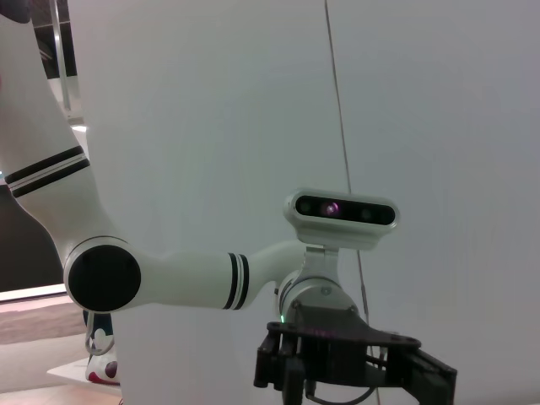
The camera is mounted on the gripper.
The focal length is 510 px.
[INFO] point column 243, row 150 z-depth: 81 cm
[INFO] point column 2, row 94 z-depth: 45 cm
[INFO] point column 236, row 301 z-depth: 57 cm
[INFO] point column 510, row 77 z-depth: 81 cm
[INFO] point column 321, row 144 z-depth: 81 cm
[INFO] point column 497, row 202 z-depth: 81 cm
